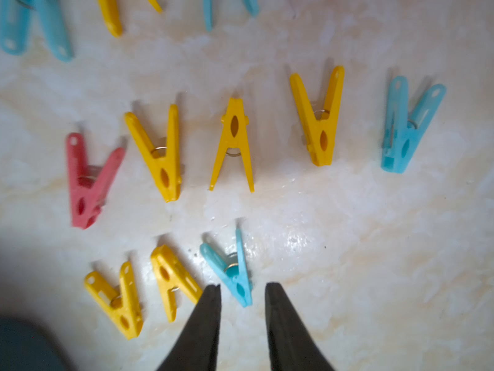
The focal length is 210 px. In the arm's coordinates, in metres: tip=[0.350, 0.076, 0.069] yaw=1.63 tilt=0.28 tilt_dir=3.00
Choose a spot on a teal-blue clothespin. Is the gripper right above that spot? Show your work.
Teal-blue clothespin: pixel (231, 273)
Going straight down, the gripper lands at: (236, 240)
Gap right in the picture ≈ -0.003 m
Gap up in the picture ≈ -0.022 m
Picture right, in the arm's axes = (cos(yaw), sin(yaw)) = (cos(1.63), sin(1.63)) = (-0.059, 0.998)
Picture up, in the arm's axes = (-sin(yaw), cos(yaw)) = (-0.998, -0.059)
Move = gap right * picture right + gap up * picture up = -0.003 * (-0.059, 0.998) + (-0.022) * (-0.998, -0.059) = (0.022, -0.002) m
Goal = tip + move = (0.350, 0.076) + (0.022, -0.002) = (0.372, 0.074) m
Distance to move = sqrt(0.022^2 + (-0.002)^2) = 0.022 m
Lined up (within 0.02 m)? 0.022 >= 0.02, so no
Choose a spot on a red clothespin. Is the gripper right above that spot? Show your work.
Red clothespin: pixel (89, 188)
Going straight down, the gripper lands at: (236, 240)
Gap right in the picture ≈ -0.093 m
Gap up in the picture ≈ 0.040 m
Picture right, in the arm's axes = (cos(yaw), sin(yaw)) = (cos(1.63), sin(1.63)) = (-0.059, 0.998)
Picture up, in the arm's axes = (-sin(yaw), cos(yaw)) = (-0.998, -0.059)
Move = gap right * picture right + gap up * picture up = -0.093 * (-0.059, 0.998) + 0.040 * (-0.998, -0.059) = (-0.034, -0.095) m
Goal = tip + move = (0.350, 0.076) + (-0.034, -0.095) = (0.316, -0.019) m
Distance to move = sqrt((-0.034)^2 + (-0.095)^2) = 0.101 m
Lined up (within 0.02 m)? 0.101 >= 0.02, so no
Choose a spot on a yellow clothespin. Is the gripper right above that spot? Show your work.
Yellow clothespin: pixel (320, 129)
Going straight down, the gripper lands at: (236, 240)
Gap right in the picture ≈ 0.051 m
Gap up in the picture ≈ 0.074 m
Picture right, in the arm's axes = (cos(yaw), sin(yaw)) = (cos(1.63), sin(1.63)) = (-0.059, 0.998)
Picture up, in the arm's axes = (-sin(yaw), cos(yaw)) = (-0.998, -0.059)
Move = gap right * picture right + gap up * picture up = 0.051 * (-0.059, 0.998) + 0.074 * (-0.998, -0.059) = (-0.077, 0.047) m
Goal = tip + move = (0.350, 0.076) + (-0.077, 0.047) = (0.273, 0.123) m
Distance to move = sqrt((-0.077)^2 + 0.047^2) = 0.090 m
Lined up (within 0.02 m)? 0.090 >= 0.02, so no
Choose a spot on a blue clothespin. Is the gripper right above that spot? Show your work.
Blue clothespin: pixel (404, 129)
Going straight down, the gripper lands at: (236, 240)
Gap right in the picture ≈ 0.107 m
Gap up in the picture ≈ 0.074 m
Picture right, in the arm's axes = (cos(yaw), sin(yaw)) = (cos(1.63), sin(1.63)) = (-0.059, 0.998)
Picture up, in the arm's axes = (-sin(yaw), cos(yaw)) = (-0.998, -0.059)
Move = gap right * picture right + gap up * picture up = 0.107 * (-0.059, 0.998) + 0.074 * (-0.998, -0.059) = (-0.080, 0.102) m
Goal = tip + move = (0.350, 0.076) + (-0.080, 0.102) = (0.270, 0.178) m
Distance to move = sqrt((-0.080)^2 + 0.102^2) = 0.130 m
Lined up (within 0.02 m)? 0.130 >= 0.02, so no
